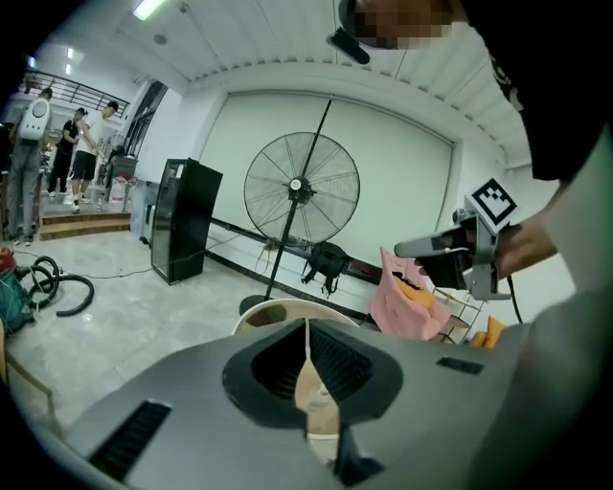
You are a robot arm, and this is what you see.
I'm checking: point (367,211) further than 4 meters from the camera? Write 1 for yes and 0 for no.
0
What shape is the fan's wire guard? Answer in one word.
Round
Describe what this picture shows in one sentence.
A wide-angle view from a gripper holding a wooden spoon shows a bright room with a big fan, a black cabinet, a pink chair, another hand-held gripper on the right and a few people in the background on the left.
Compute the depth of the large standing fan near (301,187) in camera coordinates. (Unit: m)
0.91 meters
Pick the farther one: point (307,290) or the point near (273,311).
point (307,290)
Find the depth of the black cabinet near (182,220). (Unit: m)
0.97 meters
